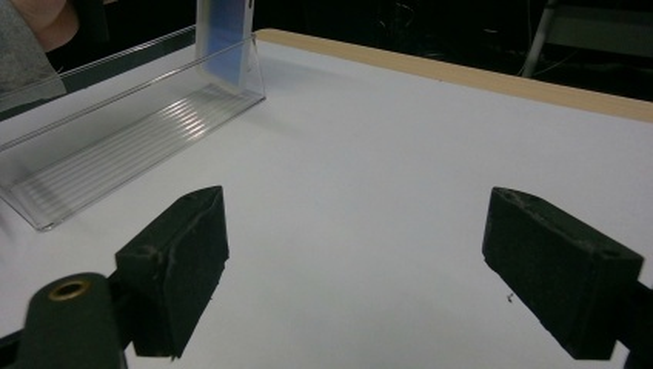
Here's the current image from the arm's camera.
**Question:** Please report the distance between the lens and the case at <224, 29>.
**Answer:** 360 millimeters

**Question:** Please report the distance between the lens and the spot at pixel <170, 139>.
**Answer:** 342 millimeters

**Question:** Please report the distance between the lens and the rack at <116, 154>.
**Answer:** 329 millimeters

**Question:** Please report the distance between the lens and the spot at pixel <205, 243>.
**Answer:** 82 millimeters

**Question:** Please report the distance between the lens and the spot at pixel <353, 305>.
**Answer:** 198 millimeters

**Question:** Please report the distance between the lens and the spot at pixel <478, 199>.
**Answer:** 251 millimeters

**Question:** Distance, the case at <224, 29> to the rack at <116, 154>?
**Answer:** 171 millimeters

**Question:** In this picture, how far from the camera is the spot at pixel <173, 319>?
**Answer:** 67 millimeters

